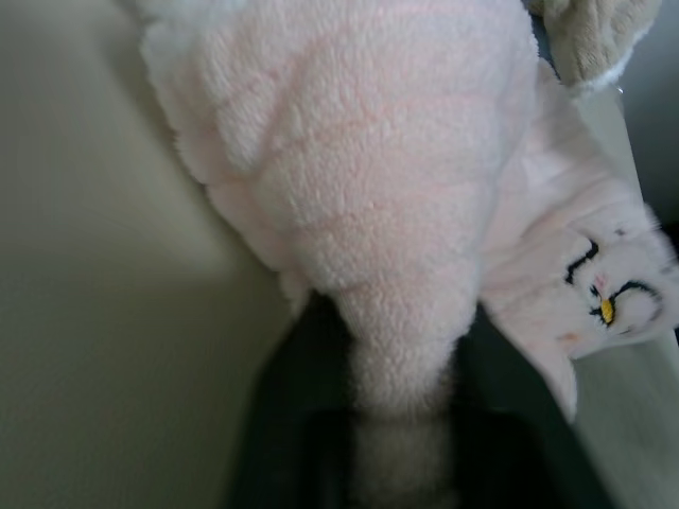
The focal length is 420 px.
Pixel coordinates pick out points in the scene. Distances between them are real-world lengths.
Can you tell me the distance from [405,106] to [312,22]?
0.75 inches

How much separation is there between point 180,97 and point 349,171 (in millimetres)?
42

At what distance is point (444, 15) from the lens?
0.207ft

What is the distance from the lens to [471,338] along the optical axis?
63mm

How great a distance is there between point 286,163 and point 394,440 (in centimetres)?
4.5

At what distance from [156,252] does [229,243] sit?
1.8 centimetres

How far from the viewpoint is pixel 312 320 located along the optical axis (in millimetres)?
65

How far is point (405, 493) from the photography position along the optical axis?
6.4 centimetres

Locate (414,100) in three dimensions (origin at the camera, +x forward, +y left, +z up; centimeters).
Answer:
(6.2, -1.1, 2.3)

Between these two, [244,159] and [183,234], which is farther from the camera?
[183,234]

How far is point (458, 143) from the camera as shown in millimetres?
63

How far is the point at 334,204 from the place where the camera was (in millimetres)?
60

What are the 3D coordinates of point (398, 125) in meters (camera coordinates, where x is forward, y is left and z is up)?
(0.061, -0.009, 0.019)

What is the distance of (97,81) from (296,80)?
0.070m

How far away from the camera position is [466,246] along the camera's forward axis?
6.2 cm

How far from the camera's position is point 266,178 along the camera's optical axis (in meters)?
0.067

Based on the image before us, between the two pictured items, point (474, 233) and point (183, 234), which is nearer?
point (474, 233)

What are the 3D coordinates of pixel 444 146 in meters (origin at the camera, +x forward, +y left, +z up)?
(0.062, -0.015, 0.016)

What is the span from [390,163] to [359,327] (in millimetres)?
24

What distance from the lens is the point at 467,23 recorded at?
0.213 ft

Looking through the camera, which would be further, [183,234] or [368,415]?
[183,234]
